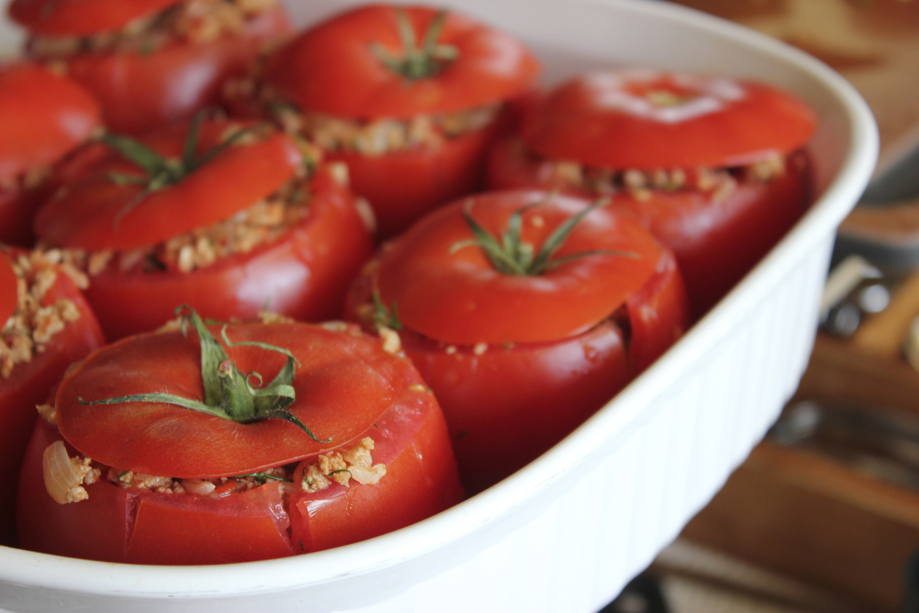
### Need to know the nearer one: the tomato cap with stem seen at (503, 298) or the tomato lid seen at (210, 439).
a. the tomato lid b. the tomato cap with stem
a

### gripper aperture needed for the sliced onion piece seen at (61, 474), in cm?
0.7 centimetres

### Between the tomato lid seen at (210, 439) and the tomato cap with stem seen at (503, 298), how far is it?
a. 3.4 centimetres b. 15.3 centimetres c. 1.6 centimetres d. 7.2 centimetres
d

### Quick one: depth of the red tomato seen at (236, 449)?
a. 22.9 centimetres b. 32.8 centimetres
a

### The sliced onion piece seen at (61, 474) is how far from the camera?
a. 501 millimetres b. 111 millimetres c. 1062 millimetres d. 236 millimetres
d

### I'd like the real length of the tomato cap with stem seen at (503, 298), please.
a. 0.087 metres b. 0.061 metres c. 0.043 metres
b

